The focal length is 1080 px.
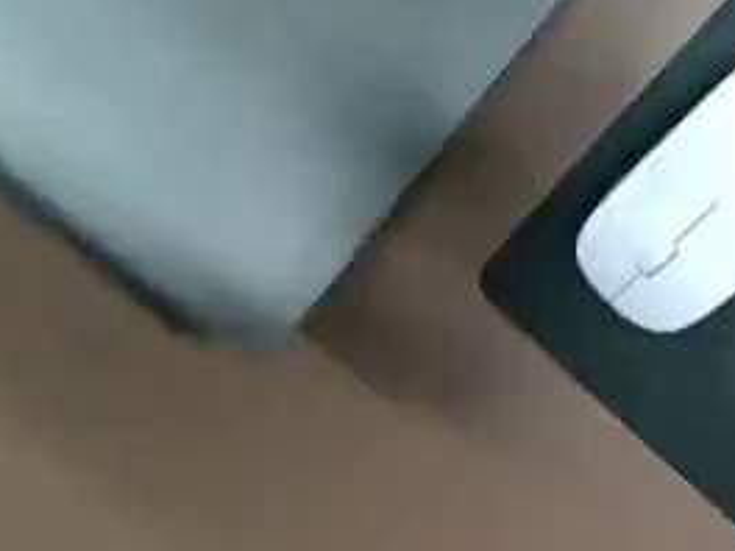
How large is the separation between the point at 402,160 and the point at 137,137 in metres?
0.084

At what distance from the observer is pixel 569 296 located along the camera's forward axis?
40.9 centimetres

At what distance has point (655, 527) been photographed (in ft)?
1.376

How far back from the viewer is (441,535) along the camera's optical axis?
44.5 cm

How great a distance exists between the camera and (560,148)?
398 millimetres

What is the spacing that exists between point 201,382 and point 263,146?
5.61 inches

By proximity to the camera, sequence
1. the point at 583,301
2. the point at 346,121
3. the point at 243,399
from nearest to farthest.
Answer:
the point at 346,121, the point at 583,301, the point at 243,399

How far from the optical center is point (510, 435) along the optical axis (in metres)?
0.428

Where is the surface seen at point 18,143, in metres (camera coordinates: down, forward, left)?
(-0.041, 0.354, 0.109)

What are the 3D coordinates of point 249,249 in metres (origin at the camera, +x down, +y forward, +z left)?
(-0.008, 0.350, 0.037)

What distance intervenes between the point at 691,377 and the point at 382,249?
129 mm

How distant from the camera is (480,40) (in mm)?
350

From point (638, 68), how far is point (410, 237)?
107 mm

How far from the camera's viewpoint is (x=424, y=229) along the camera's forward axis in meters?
0.419

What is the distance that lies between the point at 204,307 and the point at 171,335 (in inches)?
4.49

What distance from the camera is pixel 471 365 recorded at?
1.396 ft

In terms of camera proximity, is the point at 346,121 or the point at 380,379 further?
the point at 380,379

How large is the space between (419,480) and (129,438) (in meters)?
0.128

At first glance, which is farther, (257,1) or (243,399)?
(243,399)

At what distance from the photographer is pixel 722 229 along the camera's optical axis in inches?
14.33

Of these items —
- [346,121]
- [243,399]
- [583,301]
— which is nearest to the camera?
[346,121]

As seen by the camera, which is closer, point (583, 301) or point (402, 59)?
point (402, 59)

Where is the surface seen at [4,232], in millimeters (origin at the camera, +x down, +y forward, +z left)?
(-18, 468, 150)
